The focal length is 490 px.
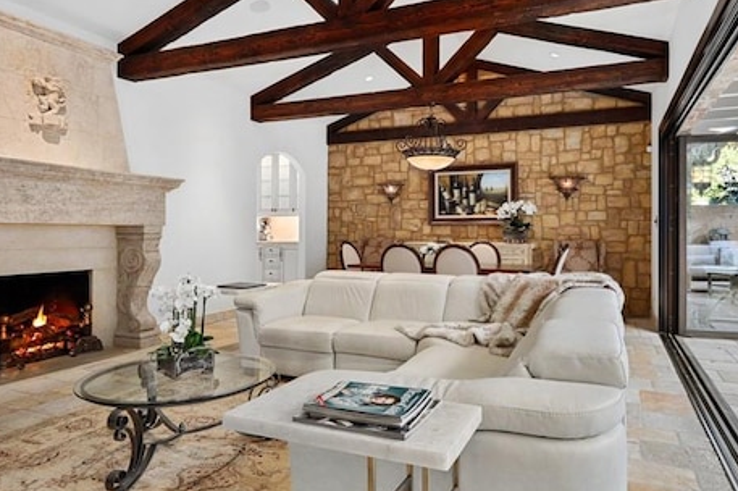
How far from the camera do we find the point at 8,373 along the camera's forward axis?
14.3ft

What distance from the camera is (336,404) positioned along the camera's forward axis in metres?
1.36

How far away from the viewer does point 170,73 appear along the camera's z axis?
197 inches

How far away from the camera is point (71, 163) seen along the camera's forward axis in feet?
15.4

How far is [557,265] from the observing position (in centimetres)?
591

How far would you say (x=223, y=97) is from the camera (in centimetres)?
650

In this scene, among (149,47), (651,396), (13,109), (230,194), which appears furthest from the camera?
(230,194)

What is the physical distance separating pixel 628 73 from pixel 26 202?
18.2ft

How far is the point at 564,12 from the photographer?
3.33 m

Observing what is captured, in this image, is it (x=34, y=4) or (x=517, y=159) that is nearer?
(x=34, y=4)

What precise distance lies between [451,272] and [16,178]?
154 inches

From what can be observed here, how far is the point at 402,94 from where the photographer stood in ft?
19.1

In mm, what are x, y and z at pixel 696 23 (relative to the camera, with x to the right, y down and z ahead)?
(2168, -1469, 3011)

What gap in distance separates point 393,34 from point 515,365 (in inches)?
114

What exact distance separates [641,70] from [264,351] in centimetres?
440

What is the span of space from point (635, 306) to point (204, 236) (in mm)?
5707

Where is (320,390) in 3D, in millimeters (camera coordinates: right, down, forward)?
(-151, 474, 1666)

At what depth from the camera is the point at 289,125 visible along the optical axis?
7.82 m

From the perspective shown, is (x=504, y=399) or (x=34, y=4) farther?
(x=34, y=4)

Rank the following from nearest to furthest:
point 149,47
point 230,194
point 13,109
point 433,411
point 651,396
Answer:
point 433,411, point 651,396, point 13,109, point 149,47, point 230,194

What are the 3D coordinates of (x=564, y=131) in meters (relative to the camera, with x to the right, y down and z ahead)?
(2.86, -1.66, 6.89)

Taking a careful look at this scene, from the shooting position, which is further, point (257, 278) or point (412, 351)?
point (257, 278)

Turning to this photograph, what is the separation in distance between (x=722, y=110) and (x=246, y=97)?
18.4 ft
